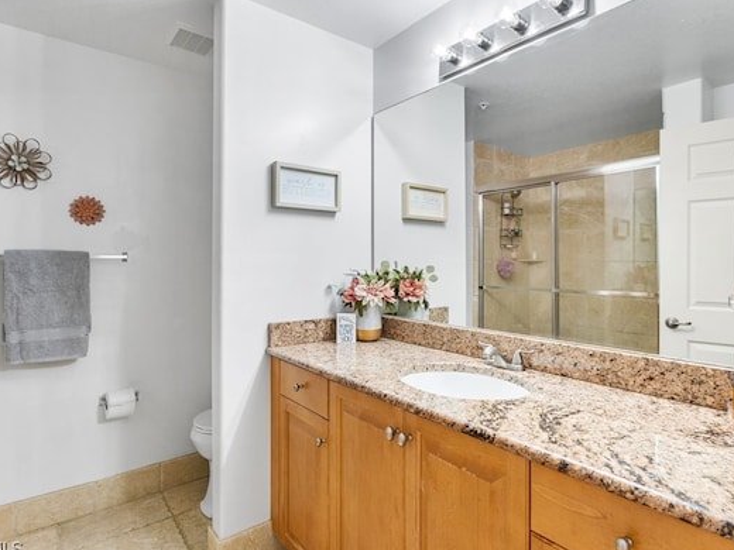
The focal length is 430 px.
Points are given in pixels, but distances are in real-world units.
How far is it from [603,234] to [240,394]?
1525 mm

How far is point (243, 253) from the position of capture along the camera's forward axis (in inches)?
71.7

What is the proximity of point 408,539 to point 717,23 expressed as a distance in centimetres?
166

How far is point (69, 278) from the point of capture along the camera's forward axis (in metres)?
2.07

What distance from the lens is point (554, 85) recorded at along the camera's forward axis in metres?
1.55

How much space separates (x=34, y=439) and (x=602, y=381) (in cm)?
247

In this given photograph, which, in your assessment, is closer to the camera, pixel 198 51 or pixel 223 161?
pixel 223 161

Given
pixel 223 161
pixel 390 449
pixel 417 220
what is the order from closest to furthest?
1. pixel 390 449
2. pixel 223 161
3. pixel 417 220

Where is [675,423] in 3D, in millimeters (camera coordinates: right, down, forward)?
(715, 344, 976)

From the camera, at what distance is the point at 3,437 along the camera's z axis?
6.58 ft

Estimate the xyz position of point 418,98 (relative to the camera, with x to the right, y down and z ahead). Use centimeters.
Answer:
(25, -85, 201)

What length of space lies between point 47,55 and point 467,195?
214 centimetres

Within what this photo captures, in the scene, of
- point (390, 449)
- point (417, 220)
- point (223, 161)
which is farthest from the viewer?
point (417, 220)

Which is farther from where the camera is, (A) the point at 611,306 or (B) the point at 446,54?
(B) the point at 446,54

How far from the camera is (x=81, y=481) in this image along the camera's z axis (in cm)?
218

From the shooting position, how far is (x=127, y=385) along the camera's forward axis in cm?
231

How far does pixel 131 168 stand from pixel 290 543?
1.99 metres

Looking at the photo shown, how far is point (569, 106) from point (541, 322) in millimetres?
782

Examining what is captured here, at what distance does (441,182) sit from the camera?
1.99 metres

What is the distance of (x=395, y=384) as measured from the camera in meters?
1.32

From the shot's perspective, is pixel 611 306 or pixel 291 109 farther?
pixel 291 109

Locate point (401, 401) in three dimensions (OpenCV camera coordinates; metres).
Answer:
(0.10, 0.34, 1.17)

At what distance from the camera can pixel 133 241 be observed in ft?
7.63
